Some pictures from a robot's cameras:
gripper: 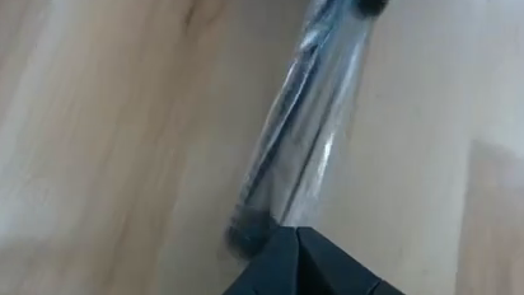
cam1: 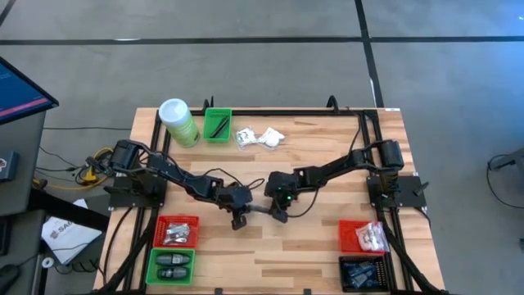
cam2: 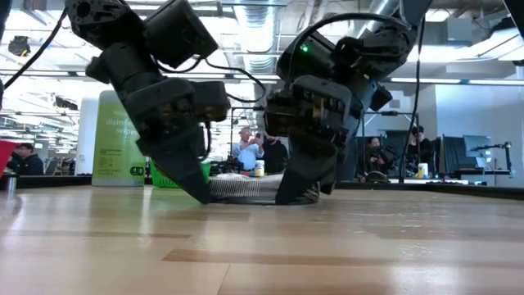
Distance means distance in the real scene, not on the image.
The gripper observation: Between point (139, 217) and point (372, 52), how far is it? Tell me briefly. About 79 millimetres.
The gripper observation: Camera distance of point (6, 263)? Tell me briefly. 84 millimetres or so.
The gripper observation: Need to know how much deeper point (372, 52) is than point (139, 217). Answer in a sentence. The gap is 29 millimetres.
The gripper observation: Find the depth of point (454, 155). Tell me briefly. Approximately 118 millimetres.
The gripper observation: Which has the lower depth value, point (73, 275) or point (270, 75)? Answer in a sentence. Pretty sure it's point (73, 275).
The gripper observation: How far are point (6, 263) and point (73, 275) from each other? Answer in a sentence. It's about 14 millimetres.
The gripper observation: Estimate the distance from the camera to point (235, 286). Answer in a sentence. It's 69 millimetres away.
